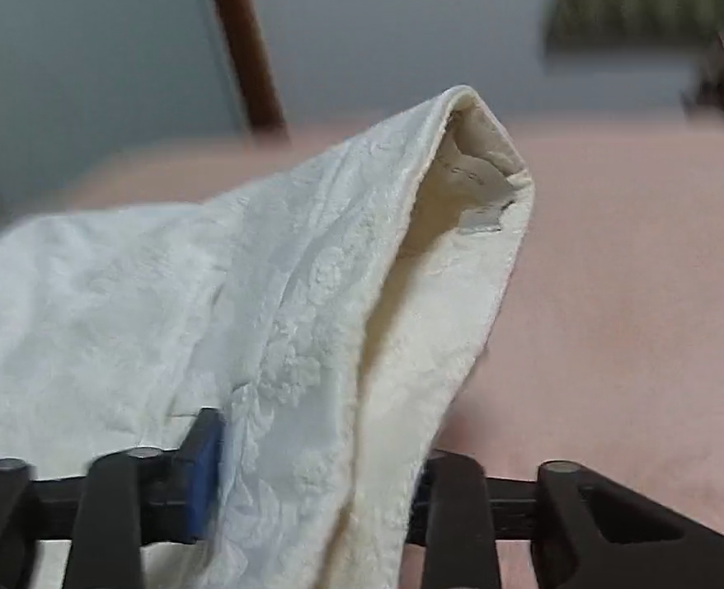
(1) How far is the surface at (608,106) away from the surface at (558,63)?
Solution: Roughly 13.9 centimetres.
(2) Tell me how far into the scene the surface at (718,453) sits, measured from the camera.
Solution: Roughly 21.3 centimetres.
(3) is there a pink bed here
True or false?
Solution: True.
